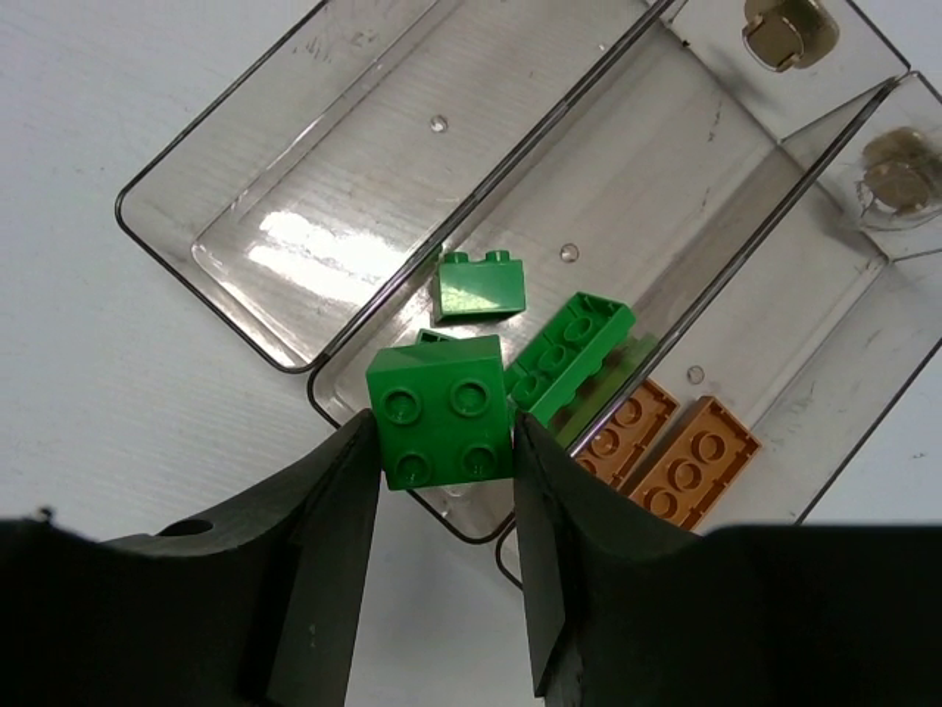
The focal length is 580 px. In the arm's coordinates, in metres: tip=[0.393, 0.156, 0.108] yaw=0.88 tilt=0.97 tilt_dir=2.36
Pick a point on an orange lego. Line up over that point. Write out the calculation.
Orange lego: at (711, 448)
Going straight down, the gripper lands at: (447, 426)
Error right in the picture ≈ 0.122 m
Error up in the picture ≈ -0.012 m
Picture right, in the arm's axes = (cos(yaw), sin(yaw)) = (cos(0.88), sin(0.88)) = (0.637, 0.771)
Picture up, in the arm's axes = (-sin(yaw), cos(yaw)) = (-0.771, 0.637)
Move = error right × picture right + error up × picture up = 0.122 × (0.637, 0.771) + (-0.012) × (-0.771, 0.637) = (0.087, 0.086) m
Target = tip + move = (0.393, 0.156) + (0.087, 0.086) = (0.480, 0.242) m
Distance to move = √(0.087² + 0.086²) = 0.122 m
Already lined up (within 0.02 m)? 0.122 ≥ 0.02, so no
